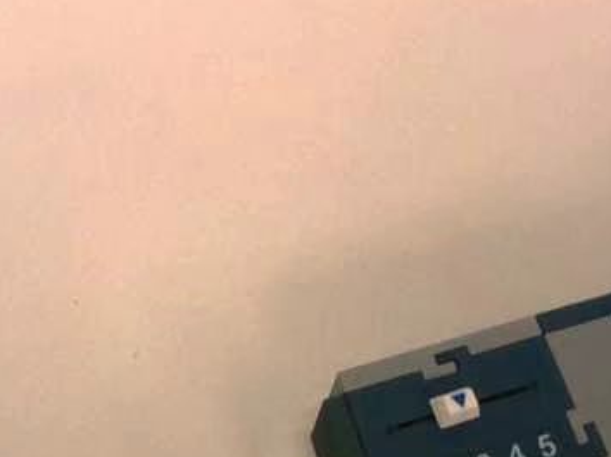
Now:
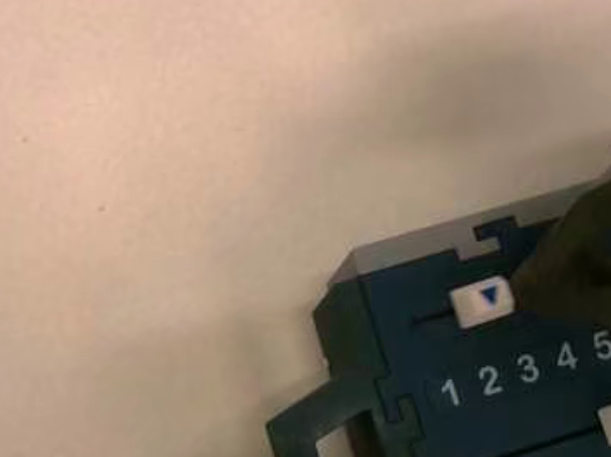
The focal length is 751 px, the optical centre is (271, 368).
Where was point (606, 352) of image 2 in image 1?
[550, 451]
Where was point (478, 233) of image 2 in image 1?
[439, 359]
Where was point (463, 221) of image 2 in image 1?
[427, 349]
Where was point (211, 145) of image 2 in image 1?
[225, 305]
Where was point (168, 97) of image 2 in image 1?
[191, 268]
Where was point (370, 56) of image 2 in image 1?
[352, 235]
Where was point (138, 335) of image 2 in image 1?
out of view
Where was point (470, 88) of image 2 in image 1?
[434, 258]
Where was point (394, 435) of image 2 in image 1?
out of view
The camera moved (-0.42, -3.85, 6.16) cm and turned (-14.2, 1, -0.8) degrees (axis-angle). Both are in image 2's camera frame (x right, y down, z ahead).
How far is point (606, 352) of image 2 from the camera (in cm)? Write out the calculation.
Same point in image 1: (550, 451)
Lens distortion: small
Corrected for the turn = (550, 451) rotated by (14.2, -1, 0.8) degrees = (536, 268)
Disparity in y = 268 - 352 = -84 px
Pixels from centre = 268 - 368 = -100 px
Depth = (focal length * move down - pixels from centre * move ahead) / disparity = (751 * (-3.85) - (-100) * 6.16) / (-84) = (-2891.35 - (-616)) / (-84) = -2275.35 / (-84) = 27.1 cm
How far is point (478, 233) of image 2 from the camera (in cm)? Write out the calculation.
Same point in image 1: (439, 359)
Lens distortion: small
Corrected for the turn = (439, 359) rotated by (14.2, -1, 0.8) degrees = (432, 171)
Disparity in y = 171 - 233 = -62 px
Pixels from centre = 171 - 368 = -197 px
Depth = (focal length * move down - pixels from centre * move ahead) / disparity = (751 * (-3.85) - (-197) * 6.16) / (-62) = (-2891.35 - (-1213.52)) / (-62) = -1677.83 / (-62) = 27.1 cm
